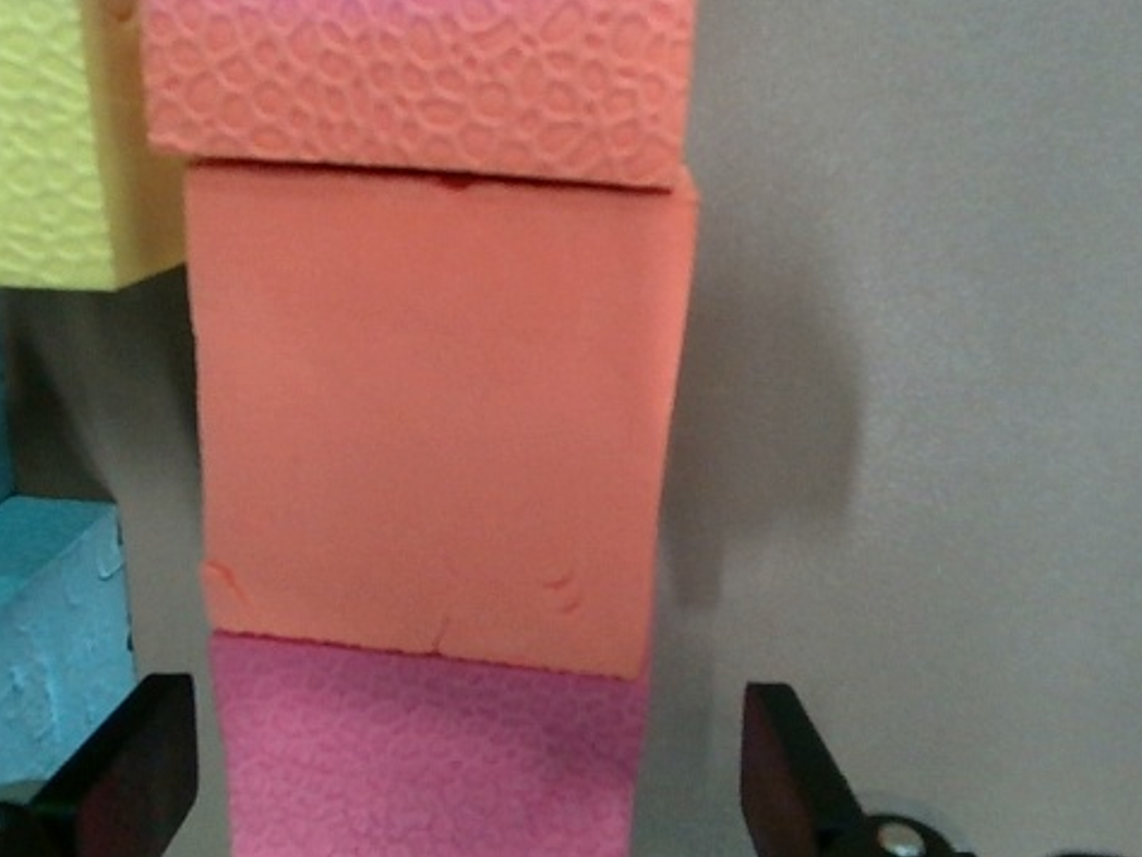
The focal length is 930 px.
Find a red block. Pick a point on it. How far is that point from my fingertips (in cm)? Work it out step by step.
Where the fingertips would meet: pixel (472, 729), depth ≈ 16.4 cm
Red block: pixel (440, 800), depth ≈ 12.7 cm
Forward = object depth - fingertip depth = 12.7 - 16.4 = -3.7 cm
Right of the fingertips ≈ -0.2 cm
Down from the fingertips ≈ -0.5 cm
Distance = √(forward² + right² + down²) = √((-3.7)² + (-0.2)² + (-0.5)²) = 3.7 cm
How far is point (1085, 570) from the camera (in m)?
0.164
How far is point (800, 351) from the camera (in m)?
0.160
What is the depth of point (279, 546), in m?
0.117
